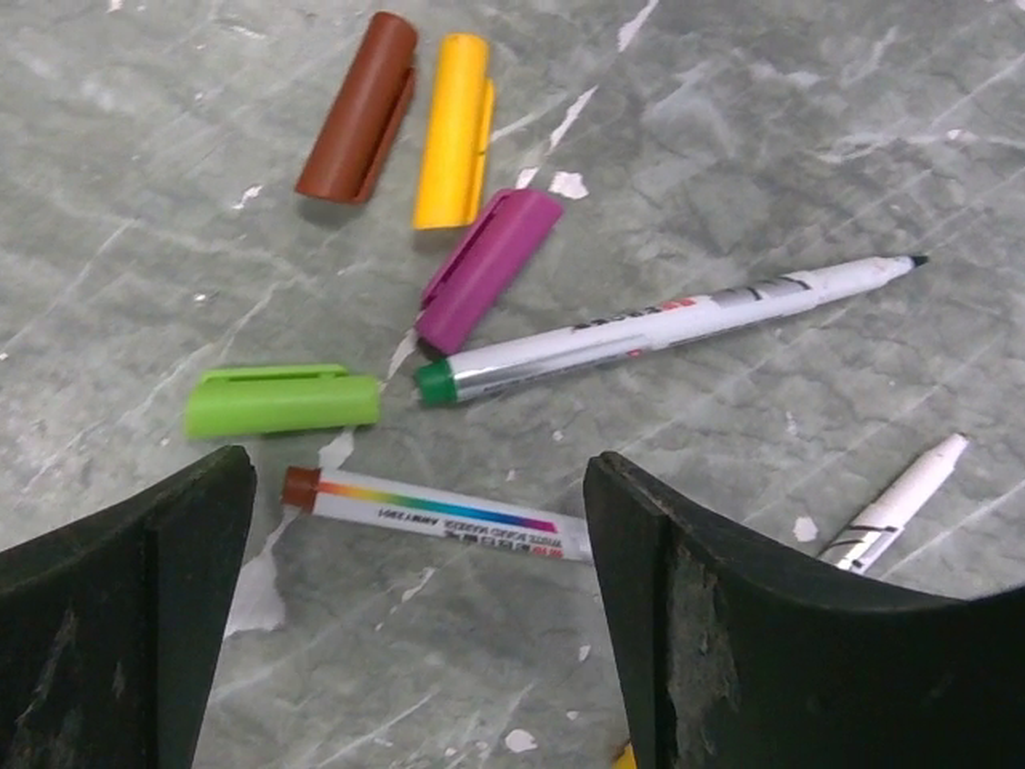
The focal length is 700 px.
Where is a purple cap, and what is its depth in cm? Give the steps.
Pixel: (486, 266)
Opposite edges: (423, 345), (540, 190)
Span in pixels = sqrt((540 - 423)^2 + (345 - 190)^2) = 194 px
True span: about 4.3 cm
Depth = focal length * true span / span in pixels = 700 * 4.3 / 194 = 15.5 cm
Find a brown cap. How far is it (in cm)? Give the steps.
Pixel: (357, 109)
Opposite edges: (334, 97), (400, 128)
Span in pixels = sqrt((400 - 334)^2 + (128 - 97)^2) = 73 px
True span: about 1.5 cm
Depth = focal length * true span / span in pixels = 700 * 1.5 / 73 = 14.4 cm
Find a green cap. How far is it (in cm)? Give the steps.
Pixel: (282, 399)
Opposite edges: (187, 405), (380, 393)
Span in pixels = sqrt((380 - 187)^2 + (405 - 393)^2) = 193 px
True span: about 4.2 cm
Depth = focal length * true span / span in pixels = 700 * 4.2 / 193 = 15.2 cm
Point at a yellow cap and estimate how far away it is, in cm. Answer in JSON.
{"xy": [454, 128], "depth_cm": 14.9}
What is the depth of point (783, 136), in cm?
17.2
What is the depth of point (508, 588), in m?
0.176
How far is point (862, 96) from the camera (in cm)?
17.4
